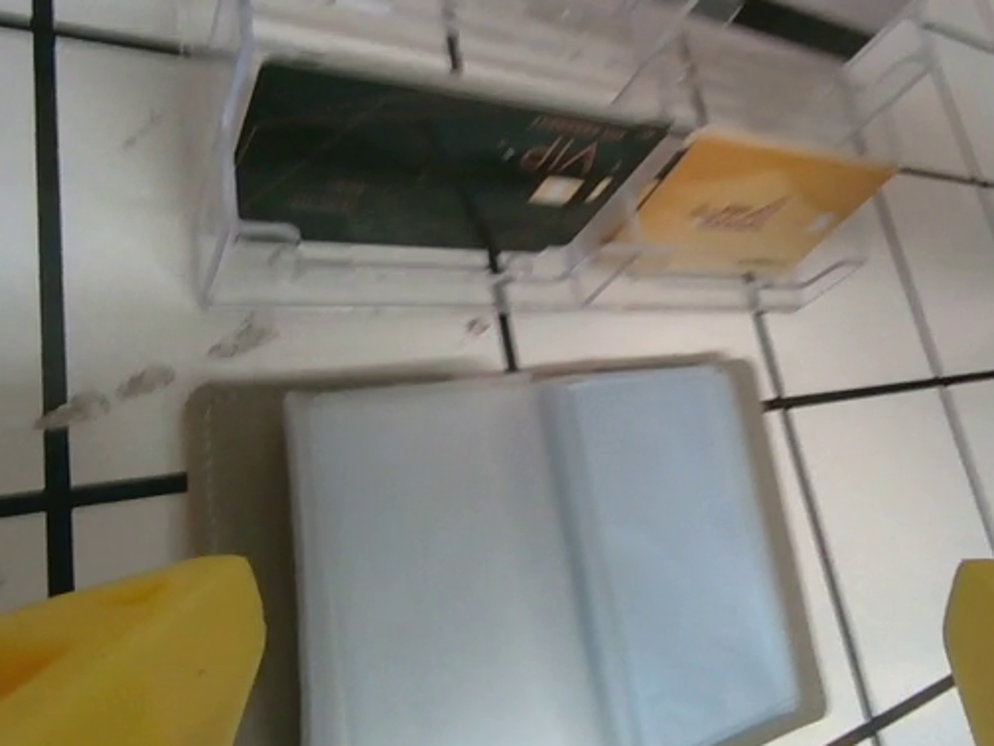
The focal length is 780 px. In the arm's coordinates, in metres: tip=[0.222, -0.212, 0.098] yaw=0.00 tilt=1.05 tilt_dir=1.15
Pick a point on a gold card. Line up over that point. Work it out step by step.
Gold card: at (746, 206)
Spot straight below the gripper: (365, 630)
Gap right in the picture ≈ 0.088 m
Gap up in the picture ≈ 0.116 m
Picture right, in the arm's axes = (cos(yaw), sin(yaw)) = (cos(0.00), sin(0.00)) = (1.000, 0.000)
Picture up, in the arm's axes = (-sin(yaw), cos(yaw)) = (0.000, 1.000)
Move = gap right × picture right + gap up × picture up = 0.088 × (1.000, 0.000) + 0.116 × (0.000, 1.000) = (0.088, 0.116) m
Goal = tip + move = (0.222, -0.212) + (0.088, 0.116) = (0.310, -0.096) m
Length of the move = √(0.088² + 0.116²) = 0.146 m
Lined up to begin with (within 0.02 m)? 0.146 ≥ 0.02, so no
